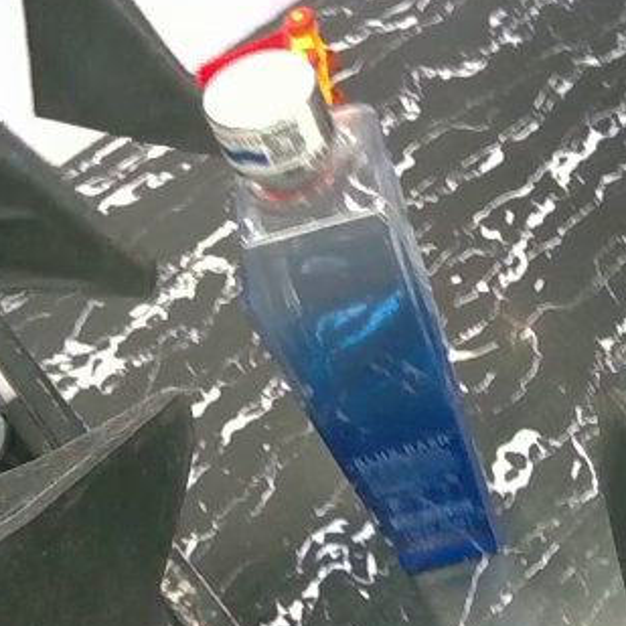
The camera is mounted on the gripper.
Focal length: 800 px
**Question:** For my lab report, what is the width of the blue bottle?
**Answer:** Approximately 5.7 cm.

